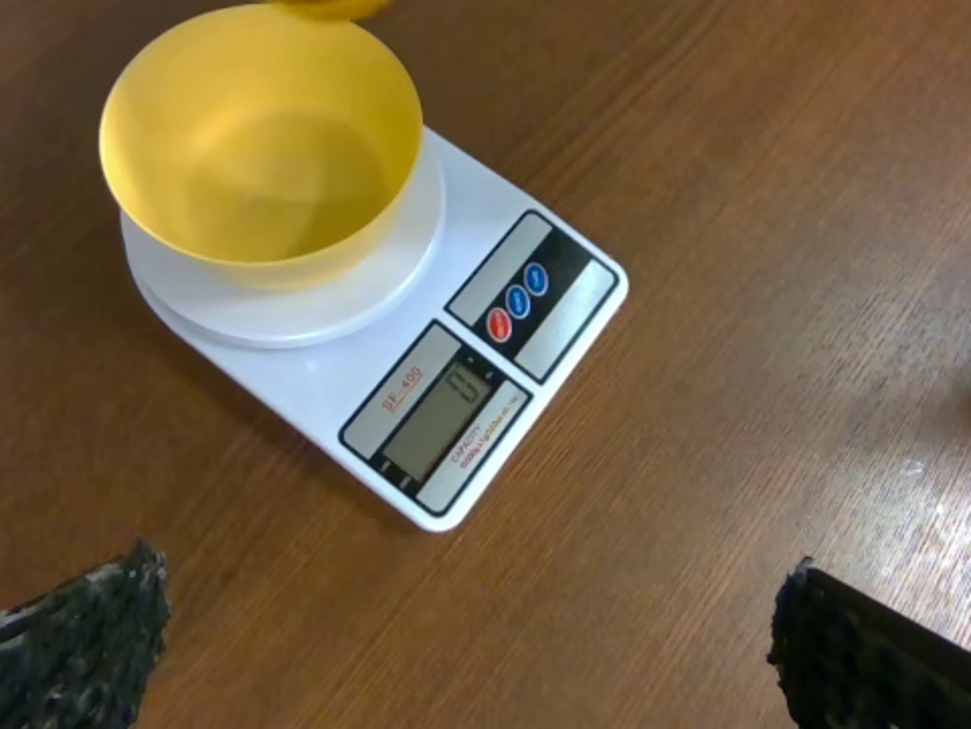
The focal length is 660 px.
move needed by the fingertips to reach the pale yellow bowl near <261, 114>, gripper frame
left: 9.9cm; up: 4.4cm; forward: 24.7cm
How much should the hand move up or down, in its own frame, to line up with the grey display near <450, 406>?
down: 6.9cm
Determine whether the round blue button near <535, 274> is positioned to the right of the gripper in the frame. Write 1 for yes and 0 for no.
1
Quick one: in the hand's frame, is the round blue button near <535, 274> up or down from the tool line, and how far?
down: 2.4cm
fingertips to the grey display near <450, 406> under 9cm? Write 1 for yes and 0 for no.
0
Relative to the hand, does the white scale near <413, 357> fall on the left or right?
left
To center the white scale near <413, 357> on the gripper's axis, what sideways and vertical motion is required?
left: 2.8cm; down: 5.1cm
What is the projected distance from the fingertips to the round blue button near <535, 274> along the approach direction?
~22.3cm
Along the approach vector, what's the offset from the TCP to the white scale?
~18.9cm
